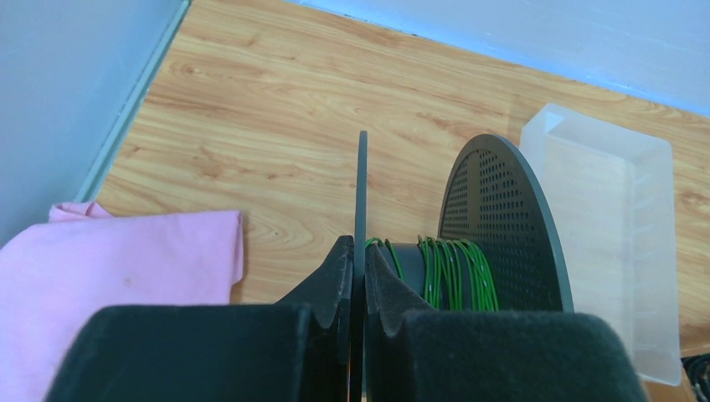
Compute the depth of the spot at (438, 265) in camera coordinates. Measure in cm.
The depth is 17.0 centimeters.
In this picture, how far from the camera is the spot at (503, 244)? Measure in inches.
Estimated at 6.1 inches.
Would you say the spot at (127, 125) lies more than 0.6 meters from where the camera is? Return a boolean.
False
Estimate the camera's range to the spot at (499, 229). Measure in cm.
About 16.0 centimeters.
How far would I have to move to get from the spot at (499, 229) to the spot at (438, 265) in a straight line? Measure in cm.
3.2 centimeters
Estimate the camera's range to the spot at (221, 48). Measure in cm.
About 47.6 centimeters.
